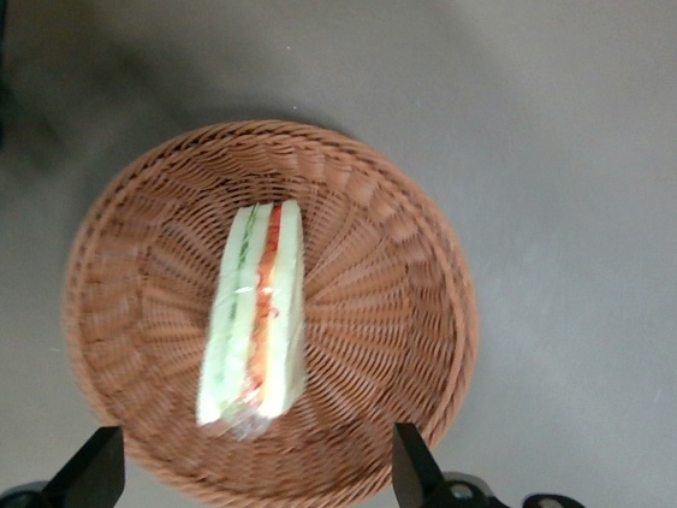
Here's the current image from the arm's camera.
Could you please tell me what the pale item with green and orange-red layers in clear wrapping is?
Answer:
It is a wrapped sandwich.
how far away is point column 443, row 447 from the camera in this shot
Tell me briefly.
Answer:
That's 0.399 m.
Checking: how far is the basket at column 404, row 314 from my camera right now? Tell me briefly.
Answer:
0.361 m from the camera.
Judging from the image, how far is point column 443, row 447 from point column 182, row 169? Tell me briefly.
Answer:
Roughly 0.307 m in a straight line.
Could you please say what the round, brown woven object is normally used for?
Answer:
It is normally used for holding or carrying things such as food.
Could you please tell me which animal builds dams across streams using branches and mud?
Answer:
The beaver.
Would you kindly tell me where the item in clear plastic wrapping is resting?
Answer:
In the woven basket.
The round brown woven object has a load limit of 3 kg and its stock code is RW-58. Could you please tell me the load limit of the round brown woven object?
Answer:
Its load limit is 3 kg.
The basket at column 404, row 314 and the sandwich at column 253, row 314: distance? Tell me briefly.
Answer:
approx 0.130 m
